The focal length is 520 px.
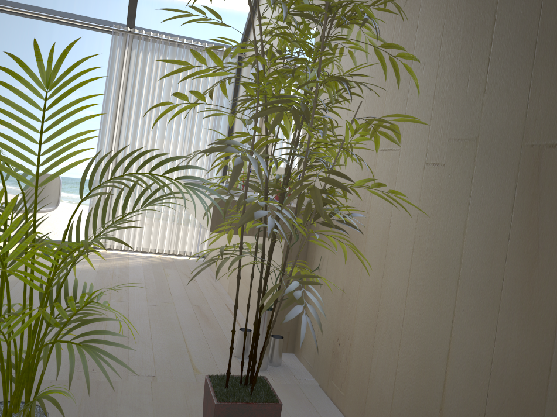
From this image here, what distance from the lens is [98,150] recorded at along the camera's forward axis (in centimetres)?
479

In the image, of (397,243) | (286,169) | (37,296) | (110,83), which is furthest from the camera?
(110,83)

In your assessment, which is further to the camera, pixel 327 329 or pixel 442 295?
pixel 327 329

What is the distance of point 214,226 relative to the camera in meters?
2.62

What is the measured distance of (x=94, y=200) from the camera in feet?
15.7

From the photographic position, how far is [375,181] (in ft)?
6.89

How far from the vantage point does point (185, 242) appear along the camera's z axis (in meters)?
5.06

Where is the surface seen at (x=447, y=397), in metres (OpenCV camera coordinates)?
(0.49, 0.55, 1.53)

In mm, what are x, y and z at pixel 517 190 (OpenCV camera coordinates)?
(615, -47, 1336)

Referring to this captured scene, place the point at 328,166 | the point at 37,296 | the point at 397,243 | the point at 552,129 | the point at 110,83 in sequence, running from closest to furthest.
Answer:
the point at 552,129, the point at 328,166, the point at 397,243, the point at 37,296, the point at 110,83

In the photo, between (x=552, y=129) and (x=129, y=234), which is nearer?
(x=552, y=129)

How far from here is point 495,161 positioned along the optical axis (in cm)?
143

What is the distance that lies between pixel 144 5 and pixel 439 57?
47.3 ft

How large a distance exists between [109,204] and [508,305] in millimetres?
4131

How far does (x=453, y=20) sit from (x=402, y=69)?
0.32m

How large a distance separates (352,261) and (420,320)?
0.57m

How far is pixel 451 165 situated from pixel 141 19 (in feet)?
47.8

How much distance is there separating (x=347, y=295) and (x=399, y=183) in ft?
1.91

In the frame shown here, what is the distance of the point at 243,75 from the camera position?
503 centimetres

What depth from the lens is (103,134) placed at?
4759 mm

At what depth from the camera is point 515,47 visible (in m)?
1.39

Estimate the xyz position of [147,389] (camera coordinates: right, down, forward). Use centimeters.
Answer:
(-53, 73, 214)

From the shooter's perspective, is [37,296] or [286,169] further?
[37,296]
